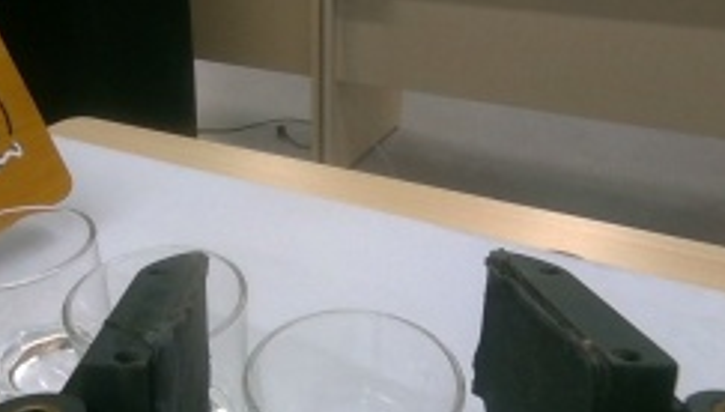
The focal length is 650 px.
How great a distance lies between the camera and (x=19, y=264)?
0.313 m

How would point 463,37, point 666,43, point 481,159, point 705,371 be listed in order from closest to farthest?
point 705,371 < point 666,43 < point 463,37 < point 481,159

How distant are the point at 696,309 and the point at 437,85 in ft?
4.672

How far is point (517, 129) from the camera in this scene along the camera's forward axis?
2.493m

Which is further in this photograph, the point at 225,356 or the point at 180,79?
the point at 180,79

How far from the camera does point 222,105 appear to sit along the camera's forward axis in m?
2.643

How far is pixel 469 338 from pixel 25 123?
0.313 metres

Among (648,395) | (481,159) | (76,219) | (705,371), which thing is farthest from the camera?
(481,159)

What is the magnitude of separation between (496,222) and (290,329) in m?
0.318

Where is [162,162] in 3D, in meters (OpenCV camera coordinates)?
(-0.178, -0.038, 0.564)

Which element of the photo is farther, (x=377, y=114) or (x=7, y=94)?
(x=377, y=114)

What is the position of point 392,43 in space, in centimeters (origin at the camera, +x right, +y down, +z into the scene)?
(7.2, -42.5, 177.2)

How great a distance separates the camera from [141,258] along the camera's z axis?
0.911 ft

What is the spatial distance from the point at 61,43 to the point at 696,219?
1.725 m

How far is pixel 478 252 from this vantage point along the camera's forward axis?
44.8 centimetres

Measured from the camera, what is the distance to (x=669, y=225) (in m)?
1.900

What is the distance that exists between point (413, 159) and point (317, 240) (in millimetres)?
1808

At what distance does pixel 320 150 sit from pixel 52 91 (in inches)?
33.51

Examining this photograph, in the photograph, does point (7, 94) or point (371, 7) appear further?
point (371, 7)

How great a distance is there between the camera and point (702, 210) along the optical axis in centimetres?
198.8

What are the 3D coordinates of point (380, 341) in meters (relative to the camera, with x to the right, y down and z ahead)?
(0.006, 0.051, 0.243)

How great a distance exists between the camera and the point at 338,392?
9.91 inches

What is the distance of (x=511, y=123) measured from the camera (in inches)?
100.37
